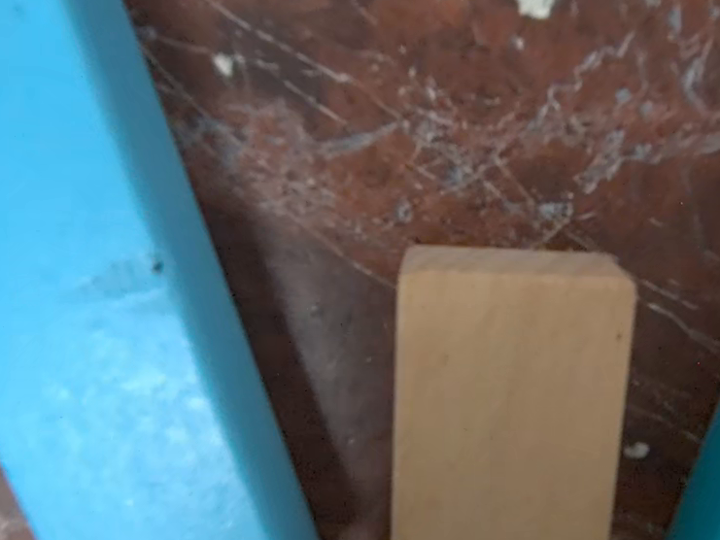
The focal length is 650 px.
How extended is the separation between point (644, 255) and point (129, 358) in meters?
0.069

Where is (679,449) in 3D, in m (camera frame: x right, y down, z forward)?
(0.051, 0.027, 0.096)

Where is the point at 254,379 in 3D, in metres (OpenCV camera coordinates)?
(-0.013, 0.014, 0.097)

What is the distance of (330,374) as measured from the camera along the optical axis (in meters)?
0.099

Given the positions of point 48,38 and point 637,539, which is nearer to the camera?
point 48,38

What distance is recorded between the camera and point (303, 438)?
10.3 centimetres

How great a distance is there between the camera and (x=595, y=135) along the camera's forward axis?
3.37 inches

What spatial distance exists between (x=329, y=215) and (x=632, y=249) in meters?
0.043

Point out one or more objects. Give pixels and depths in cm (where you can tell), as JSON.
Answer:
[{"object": "tan block", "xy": [504, 470]}, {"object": "light-blue block", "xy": [38, 287], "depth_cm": 8.8}]

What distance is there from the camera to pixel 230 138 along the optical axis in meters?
0.094

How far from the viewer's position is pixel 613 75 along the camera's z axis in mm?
83

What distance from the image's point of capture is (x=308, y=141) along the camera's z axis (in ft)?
0.301

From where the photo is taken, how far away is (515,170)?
3.48 inches

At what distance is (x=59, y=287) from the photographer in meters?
0.088

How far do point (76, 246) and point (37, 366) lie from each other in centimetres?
1.5

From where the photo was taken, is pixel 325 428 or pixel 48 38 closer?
pixel 48 38

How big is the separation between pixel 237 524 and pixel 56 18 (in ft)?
0.195
